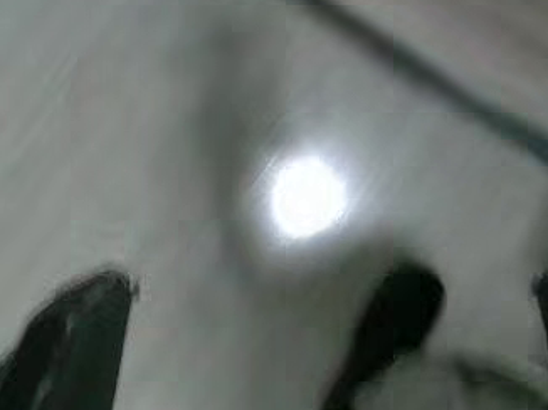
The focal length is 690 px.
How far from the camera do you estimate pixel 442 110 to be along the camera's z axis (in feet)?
2.12

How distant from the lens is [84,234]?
0.65m

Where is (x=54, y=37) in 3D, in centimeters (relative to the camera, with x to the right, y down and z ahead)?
(-20.7, -15.8, 64.5)

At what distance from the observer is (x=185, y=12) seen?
643 mm

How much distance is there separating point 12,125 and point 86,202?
10.1 cm

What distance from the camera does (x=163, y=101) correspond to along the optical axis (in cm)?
64.8

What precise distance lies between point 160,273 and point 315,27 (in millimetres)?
276

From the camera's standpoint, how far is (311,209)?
65.2 cm

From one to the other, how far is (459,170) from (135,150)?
311 millimetres

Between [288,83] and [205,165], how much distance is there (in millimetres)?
111

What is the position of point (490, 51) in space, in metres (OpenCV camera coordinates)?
(0.123, -0.088, 0.384)

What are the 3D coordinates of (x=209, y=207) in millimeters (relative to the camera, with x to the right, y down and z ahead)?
(-61, 2, 652)

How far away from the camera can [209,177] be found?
65.1cm

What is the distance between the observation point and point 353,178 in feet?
2.14

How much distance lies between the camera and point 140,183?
65.2cm

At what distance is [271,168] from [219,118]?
6.9cm

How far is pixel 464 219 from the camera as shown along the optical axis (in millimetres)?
653

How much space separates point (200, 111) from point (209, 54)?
0.179ft
